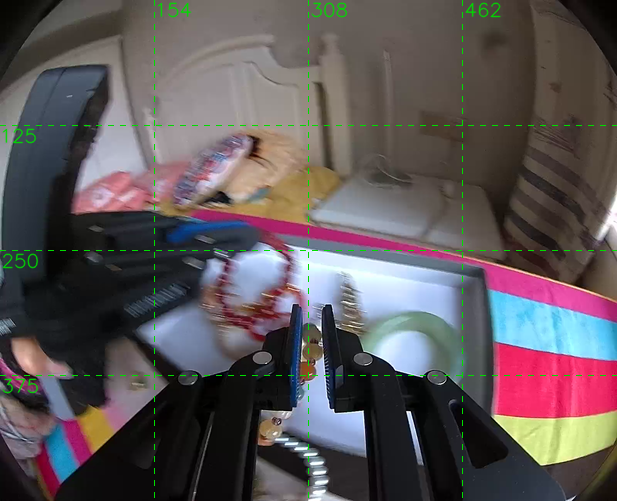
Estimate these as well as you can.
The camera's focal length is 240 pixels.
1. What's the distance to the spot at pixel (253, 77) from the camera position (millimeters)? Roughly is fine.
about 806 millimetres
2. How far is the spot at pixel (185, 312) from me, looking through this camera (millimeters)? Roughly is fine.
about 226 millimetres
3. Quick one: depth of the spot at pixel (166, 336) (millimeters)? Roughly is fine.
about 203 millimetres
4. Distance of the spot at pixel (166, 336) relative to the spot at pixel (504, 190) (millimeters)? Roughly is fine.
about 1032 millimetres
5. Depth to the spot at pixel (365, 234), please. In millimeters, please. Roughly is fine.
about 611 millimetres
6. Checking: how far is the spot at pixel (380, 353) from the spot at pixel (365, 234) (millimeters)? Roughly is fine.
about 470 millimetres
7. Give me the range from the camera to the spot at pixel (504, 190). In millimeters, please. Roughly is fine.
about 646 millimetres
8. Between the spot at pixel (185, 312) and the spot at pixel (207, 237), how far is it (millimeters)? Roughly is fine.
about 144 millimetres
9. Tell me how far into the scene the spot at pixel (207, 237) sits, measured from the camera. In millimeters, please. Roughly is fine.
about 127 millimetres
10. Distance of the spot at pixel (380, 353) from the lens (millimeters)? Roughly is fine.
about 169 millimetres
